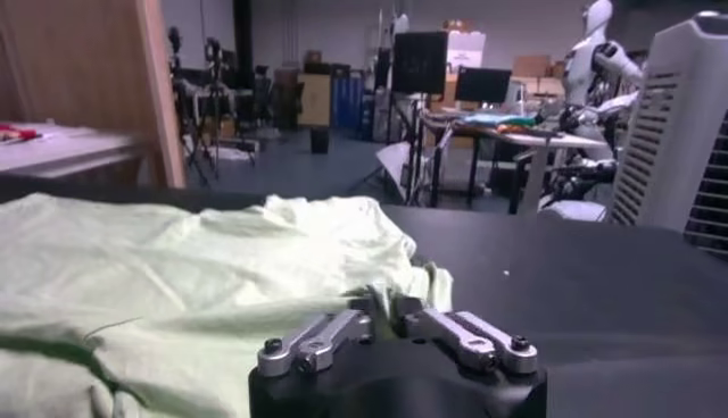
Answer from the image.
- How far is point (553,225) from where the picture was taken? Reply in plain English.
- Somewhere near 0.517 m.
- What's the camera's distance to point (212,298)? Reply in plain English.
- The depth is 0.307 m.
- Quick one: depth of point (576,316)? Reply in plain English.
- About 0.316 m from the camera.
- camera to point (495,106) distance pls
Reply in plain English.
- Roughly 3.735 m from the viewpoint.
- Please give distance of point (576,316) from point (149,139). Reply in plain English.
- approx 1.232 m
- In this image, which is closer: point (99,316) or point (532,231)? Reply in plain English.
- That would be point (99,316).
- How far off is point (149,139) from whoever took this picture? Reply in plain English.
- It's roughly 1.150 m from the lens.
